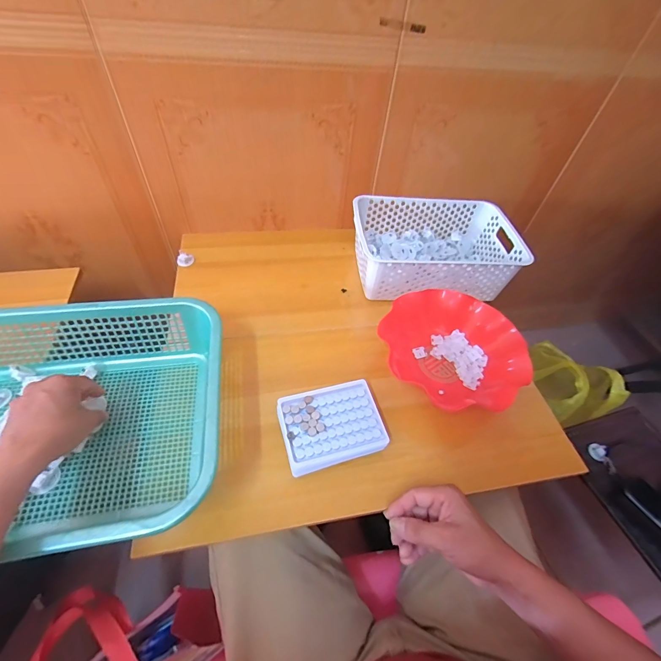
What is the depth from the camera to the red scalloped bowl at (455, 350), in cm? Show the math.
Opposite edges: (387, 348), (528, 348)
True span across the view ≈ 23.1 cm
Span in pixels = 528 - 387 = 141 px
Focal length ≈ 340 px
Depth = focal length · true span / span in pixels = 340 · 23.1 / 141 = 55.7 cm
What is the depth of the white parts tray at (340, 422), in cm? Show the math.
Opposite edges: (283, 439), (378, 409)
True span across the view ≈ 13.8 cm
Span in pixels = √((378 - 283)² + (439 - 409)²) = 100 px
Depth = focal length · true span / span in pixels = 340 · 13.8 / 100 = 46.9 cm
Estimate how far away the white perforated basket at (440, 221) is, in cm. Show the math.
Opposite edges: (355, 254), (534, 256)
True span across the view ≈ 35.9 cm
Span in pixels = √((534 - 355)² + (256 - 254)²) = 179 px
Depth = focal length · true span / span in pixels = 340 · 35.9 / 179 = 68.2 cm
